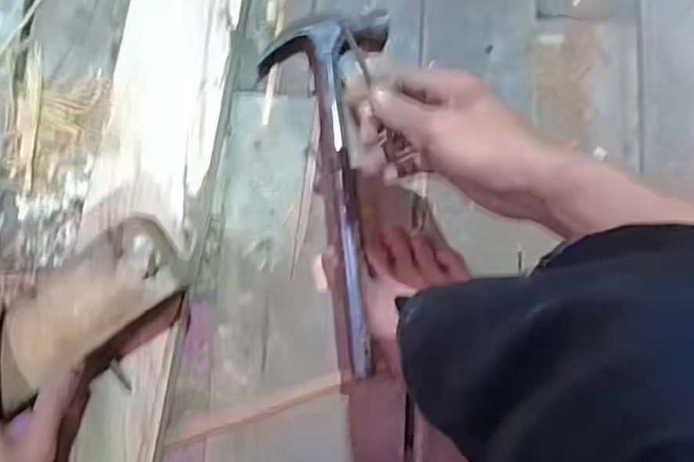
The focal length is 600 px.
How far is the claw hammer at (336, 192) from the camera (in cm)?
53.8
